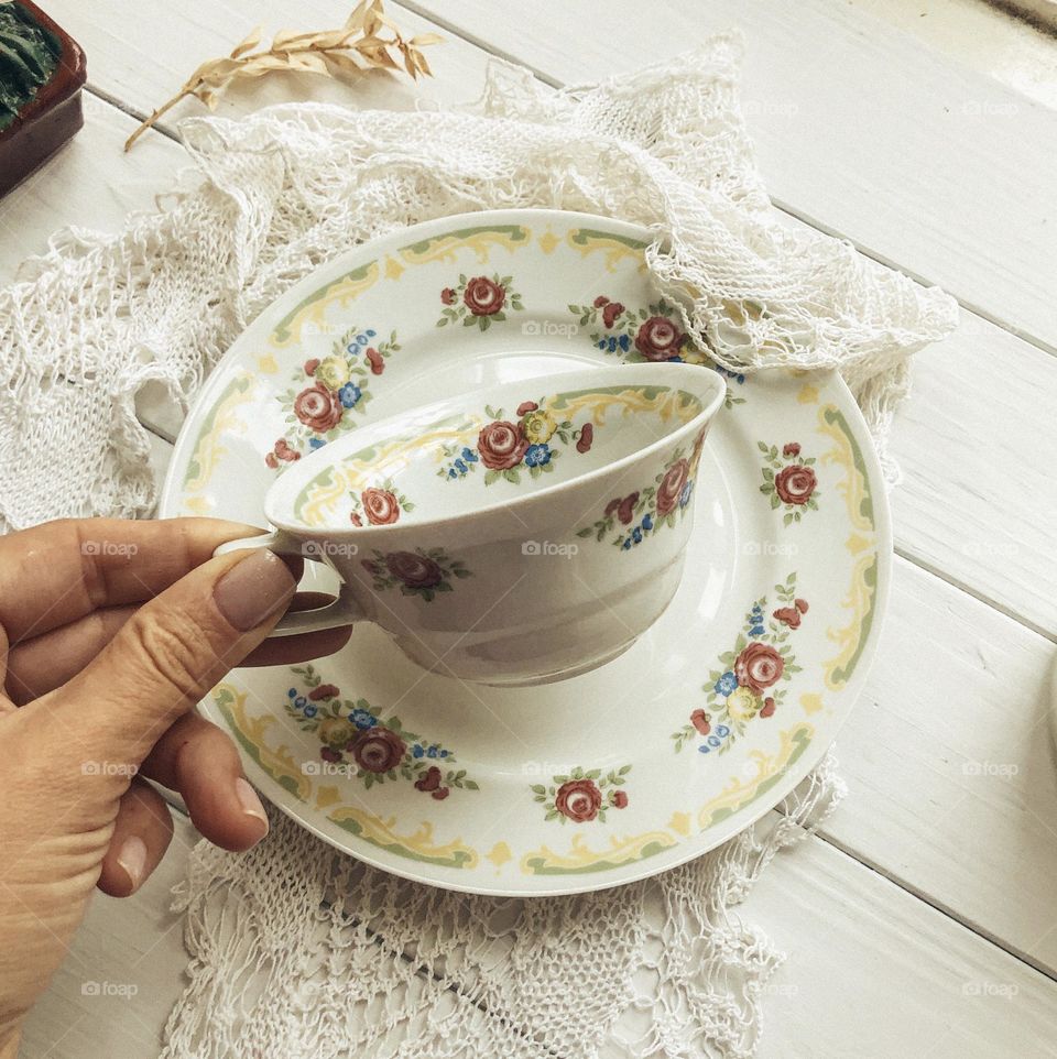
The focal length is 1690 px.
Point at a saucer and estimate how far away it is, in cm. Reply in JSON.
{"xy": [617, 717], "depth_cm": 36.7}
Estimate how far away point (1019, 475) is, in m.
0.40
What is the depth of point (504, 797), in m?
0.36
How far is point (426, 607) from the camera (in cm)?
33.5
